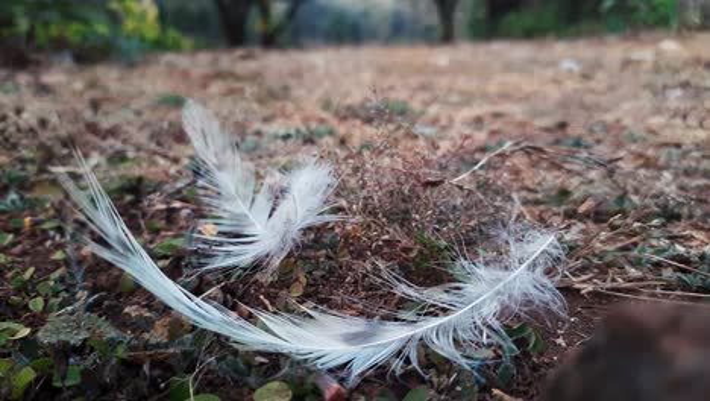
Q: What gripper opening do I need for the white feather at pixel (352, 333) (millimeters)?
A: 24
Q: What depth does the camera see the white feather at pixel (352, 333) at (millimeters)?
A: 249
